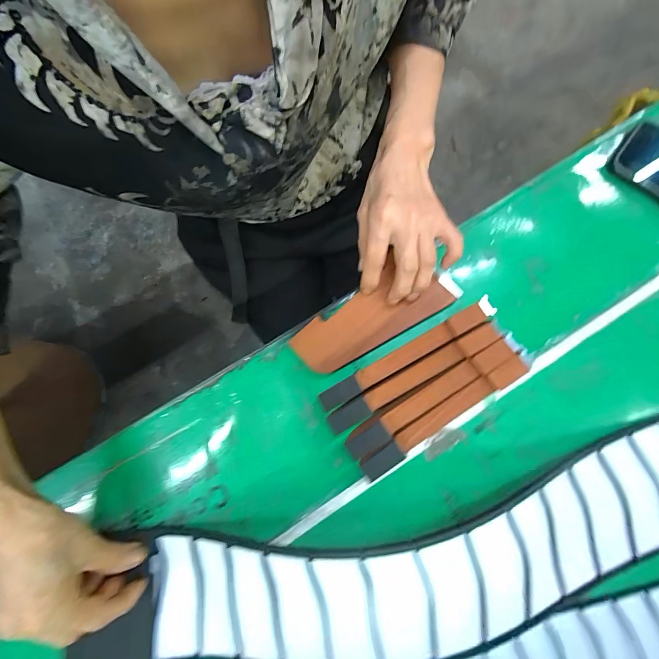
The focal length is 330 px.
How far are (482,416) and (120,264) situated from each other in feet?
3.812

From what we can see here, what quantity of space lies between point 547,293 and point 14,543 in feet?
1.530

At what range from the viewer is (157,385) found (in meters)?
0.989

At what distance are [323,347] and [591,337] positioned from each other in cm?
26.4

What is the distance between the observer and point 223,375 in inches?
13.06

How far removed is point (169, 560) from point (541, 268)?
0.436m

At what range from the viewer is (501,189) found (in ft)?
3.546

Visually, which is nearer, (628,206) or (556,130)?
(628,206)

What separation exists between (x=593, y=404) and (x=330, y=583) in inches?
10.70

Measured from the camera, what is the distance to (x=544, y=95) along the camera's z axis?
1.116 m

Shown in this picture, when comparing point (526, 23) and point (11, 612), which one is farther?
point (526, 23)

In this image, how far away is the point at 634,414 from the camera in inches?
11.74

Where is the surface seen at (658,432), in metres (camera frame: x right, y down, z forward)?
(0.297, 0.091, 0.298)

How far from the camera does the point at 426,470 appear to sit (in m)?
0.304

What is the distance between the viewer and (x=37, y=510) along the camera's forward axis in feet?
0.792

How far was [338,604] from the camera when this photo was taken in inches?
9.72

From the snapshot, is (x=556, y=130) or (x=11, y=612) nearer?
(x=11, y=612)

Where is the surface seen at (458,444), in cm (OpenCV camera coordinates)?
(11.7, 10.3, 30.6)

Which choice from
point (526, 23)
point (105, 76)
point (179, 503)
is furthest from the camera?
point (526, 23)

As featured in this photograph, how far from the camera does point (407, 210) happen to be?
10.47 inches

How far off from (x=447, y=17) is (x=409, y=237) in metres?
0.197

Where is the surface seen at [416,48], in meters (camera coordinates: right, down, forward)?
(0.076, -0.244, 0.272)

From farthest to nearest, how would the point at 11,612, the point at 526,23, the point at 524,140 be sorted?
the point at 526,23 → the point at 524,140 → the point at 11,612
